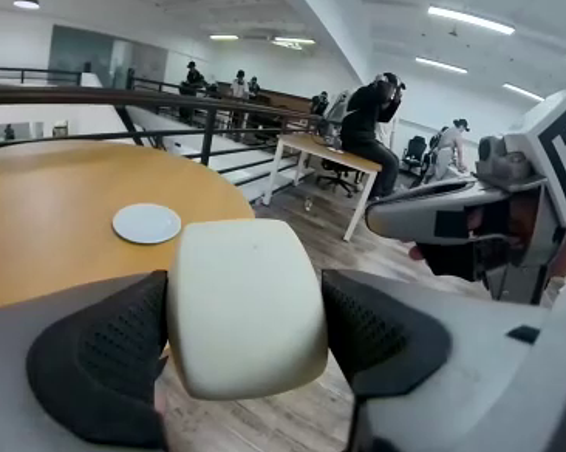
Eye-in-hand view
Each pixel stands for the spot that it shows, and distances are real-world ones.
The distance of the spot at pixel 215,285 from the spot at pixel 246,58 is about seven hundred fifty-nine centimetres.
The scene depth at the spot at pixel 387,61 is five hundred thirty-six centimetres.
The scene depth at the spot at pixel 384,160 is two hundred ten centimetres.
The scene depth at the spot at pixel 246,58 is five hundred seventy-one centimetres.
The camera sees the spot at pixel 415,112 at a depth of five hundred seventy-seven centimetres.
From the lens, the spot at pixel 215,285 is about eight centimetres away.
